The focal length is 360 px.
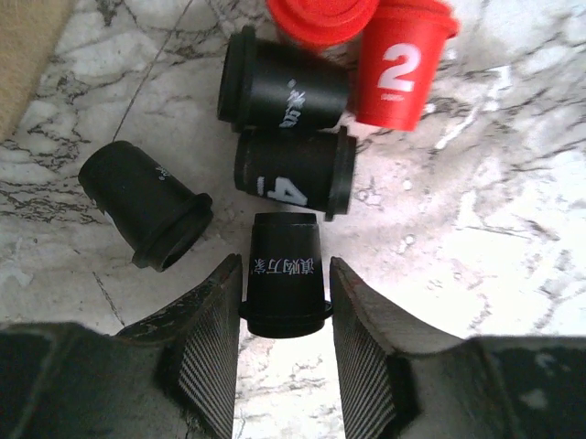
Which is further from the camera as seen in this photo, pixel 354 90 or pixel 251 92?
pixel 354 90

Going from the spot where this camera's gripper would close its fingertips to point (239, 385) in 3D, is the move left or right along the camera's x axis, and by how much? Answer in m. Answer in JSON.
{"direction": "left", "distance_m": 0.018}

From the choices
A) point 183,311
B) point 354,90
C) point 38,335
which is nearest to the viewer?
point 38,335

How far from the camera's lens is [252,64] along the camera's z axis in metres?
0.115

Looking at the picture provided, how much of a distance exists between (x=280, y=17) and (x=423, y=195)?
96 millimetres

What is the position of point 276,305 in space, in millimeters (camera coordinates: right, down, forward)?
(-5, 29, 121)

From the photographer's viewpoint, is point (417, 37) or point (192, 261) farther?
point (192, 261)

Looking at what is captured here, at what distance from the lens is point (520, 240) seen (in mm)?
168

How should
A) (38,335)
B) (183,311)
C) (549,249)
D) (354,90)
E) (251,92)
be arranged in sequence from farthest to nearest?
(549,249)
(354,90)
(251,92)
(183,311)
(38,335)

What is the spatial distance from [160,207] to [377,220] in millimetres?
91

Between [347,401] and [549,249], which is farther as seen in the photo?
[549,249]

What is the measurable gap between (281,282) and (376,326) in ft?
0.163

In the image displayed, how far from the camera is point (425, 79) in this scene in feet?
0.413

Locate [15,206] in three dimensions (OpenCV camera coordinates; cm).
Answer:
(-11.2, -0.6, 14.3)

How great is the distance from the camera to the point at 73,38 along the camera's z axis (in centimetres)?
13.6

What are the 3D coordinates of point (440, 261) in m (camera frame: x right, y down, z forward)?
(0.069, 0.019, 0.166)

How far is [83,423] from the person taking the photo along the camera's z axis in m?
0.040

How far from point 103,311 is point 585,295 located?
229mm

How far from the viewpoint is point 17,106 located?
132 millimetres

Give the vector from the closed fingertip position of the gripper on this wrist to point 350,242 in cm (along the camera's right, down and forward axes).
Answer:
(3.2, -0.8, 1.0)

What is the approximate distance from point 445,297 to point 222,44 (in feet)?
0.489

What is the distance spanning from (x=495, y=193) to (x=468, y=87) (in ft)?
0.162

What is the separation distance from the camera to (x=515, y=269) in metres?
0.171

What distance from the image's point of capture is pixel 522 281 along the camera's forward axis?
0.565 feet

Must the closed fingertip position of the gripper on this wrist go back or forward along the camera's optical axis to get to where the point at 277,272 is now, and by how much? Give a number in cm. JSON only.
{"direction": "back", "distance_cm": 2.7}

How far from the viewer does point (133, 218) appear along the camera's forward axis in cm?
12.3

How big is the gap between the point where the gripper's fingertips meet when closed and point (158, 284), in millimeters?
53
